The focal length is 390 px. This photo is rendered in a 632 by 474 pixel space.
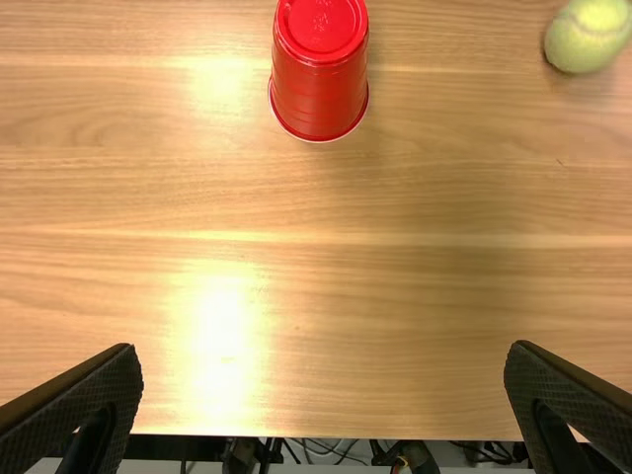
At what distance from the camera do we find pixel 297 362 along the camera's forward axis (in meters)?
0.35

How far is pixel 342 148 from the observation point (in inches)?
14.22

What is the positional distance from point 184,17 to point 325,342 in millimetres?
334

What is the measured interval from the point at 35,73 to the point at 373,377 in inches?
16.63

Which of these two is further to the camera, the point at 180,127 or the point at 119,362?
the point at 180,127

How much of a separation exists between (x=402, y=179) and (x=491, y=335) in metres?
0.17

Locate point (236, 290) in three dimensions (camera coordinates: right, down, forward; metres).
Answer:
(-0.075, 0.050, 0.350)

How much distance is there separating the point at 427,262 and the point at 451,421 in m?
0.14

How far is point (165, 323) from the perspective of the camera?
0.35 meters

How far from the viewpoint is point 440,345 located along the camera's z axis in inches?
13.79

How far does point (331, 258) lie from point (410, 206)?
87 millimetres

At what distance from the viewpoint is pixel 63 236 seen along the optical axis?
0.35m

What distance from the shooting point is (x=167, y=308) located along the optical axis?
0.35 metres

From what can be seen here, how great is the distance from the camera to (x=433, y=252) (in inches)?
14.01

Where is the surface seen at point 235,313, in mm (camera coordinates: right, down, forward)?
(-76, 71, 348)

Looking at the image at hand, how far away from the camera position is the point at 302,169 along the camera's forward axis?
359 millimetres

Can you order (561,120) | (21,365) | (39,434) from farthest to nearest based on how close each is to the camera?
(561,120), (21,365), (39,434)

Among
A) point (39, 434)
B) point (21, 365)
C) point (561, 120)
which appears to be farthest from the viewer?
point (561, 120)

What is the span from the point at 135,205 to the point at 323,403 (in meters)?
0.25

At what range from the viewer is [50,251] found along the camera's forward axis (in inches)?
13.71

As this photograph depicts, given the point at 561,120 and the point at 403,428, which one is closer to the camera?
the point at 403,428

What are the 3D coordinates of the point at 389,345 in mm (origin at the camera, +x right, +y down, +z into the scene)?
(63, 100, 349)

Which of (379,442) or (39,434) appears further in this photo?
(379,442)
